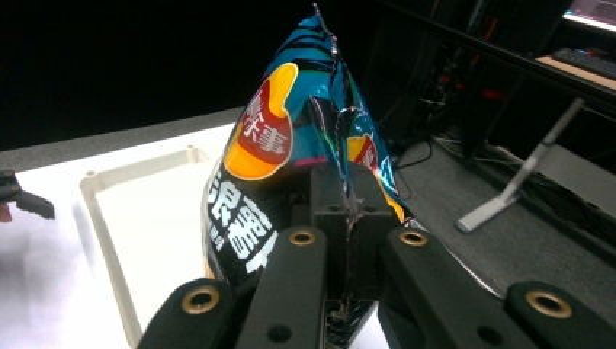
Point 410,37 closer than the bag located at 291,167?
Nope

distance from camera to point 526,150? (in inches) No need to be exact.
71 inches

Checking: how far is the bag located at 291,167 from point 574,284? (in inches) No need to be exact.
67 inches

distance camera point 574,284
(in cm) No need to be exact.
131 centimeters

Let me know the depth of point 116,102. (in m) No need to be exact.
1.30 meters

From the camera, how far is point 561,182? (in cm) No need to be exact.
142 centimeters

